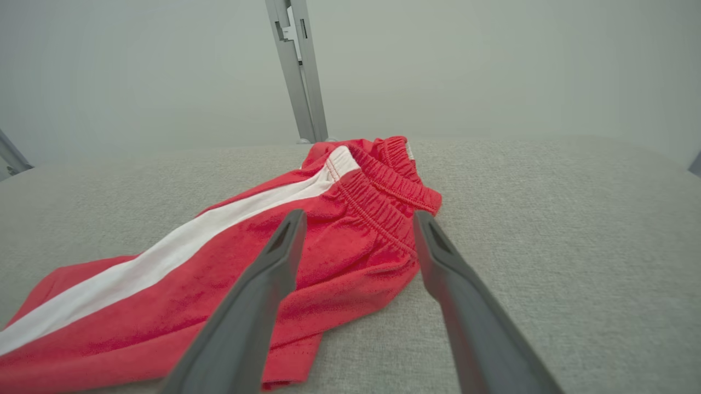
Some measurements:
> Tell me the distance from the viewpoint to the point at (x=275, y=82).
611 mm.
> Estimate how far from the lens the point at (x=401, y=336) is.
157 mm.
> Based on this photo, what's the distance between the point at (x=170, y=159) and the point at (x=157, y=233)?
193 mm.
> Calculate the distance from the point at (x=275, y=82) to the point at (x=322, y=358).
598 mm.
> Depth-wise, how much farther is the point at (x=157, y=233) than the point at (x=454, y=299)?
177 mm.
